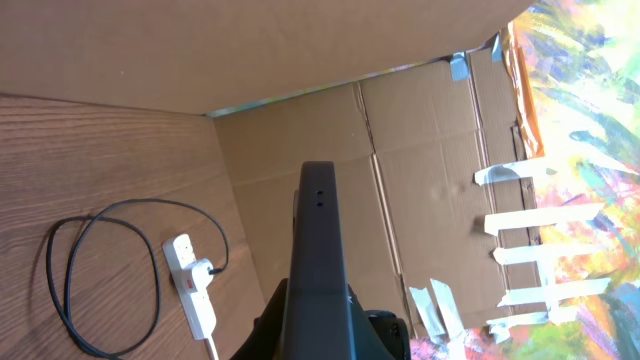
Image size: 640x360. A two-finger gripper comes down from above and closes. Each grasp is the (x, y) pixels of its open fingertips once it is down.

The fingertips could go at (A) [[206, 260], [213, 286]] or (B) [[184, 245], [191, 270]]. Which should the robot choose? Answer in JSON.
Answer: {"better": "A", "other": "finger_hits_object"}

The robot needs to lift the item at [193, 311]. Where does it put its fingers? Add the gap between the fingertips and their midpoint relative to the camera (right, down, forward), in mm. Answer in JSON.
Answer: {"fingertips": [[204, 254], [213, 285]], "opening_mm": 64, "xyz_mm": [-216, 175, 629]}

